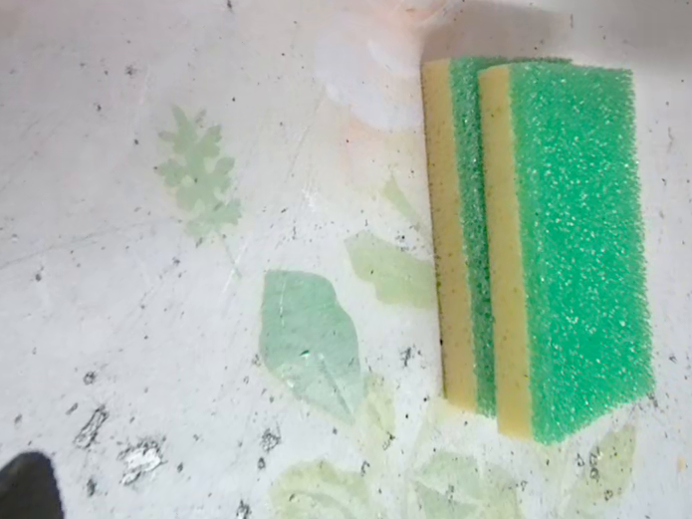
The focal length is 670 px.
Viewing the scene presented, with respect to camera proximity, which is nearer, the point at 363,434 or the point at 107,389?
the point at 107,389

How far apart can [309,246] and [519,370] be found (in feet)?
0.254

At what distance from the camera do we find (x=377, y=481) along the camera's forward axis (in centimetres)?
23.7

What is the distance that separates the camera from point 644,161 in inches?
13.06

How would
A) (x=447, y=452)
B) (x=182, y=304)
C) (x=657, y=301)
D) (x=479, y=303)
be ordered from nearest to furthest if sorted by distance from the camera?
(x=182, y=304), (x=479, y=303), (x=447, y=452), (x=657, y=301)

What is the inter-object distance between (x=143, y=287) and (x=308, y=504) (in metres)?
0.082

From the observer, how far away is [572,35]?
290mm

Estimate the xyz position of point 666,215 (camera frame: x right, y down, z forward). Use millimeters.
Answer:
(170, -23, 347)

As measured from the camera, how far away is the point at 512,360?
22.6cm

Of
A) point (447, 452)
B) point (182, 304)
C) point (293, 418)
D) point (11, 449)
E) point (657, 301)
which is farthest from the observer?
point (657, 301)

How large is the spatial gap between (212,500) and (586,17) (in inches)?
9.53

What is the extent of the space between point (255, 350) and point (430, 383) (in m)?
0.073

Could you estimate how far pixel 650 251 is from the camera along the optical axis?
33.7 centimetres

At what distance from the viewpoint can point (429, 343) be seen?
24.8cm

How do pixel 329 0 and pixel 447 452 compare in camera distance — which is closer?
pixel 329 0

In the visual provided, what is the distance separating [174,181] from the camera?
0.185 meters

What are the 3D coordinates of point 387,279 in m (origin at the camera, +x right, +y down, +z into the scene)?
(0.015, 0.005, 0.233)

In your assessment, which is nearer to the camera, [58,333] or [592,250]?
[58,333]

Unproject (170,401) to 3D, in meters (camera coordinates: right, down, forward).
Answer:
(-0.045, 0.032, 0.190)

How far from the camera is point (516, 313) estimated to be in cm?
22.3

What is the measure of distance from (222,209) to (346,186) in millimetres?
44

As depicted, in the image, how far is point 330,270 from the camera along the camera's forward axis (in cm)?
21.8

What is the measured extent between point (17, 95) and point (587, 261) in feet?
0.589
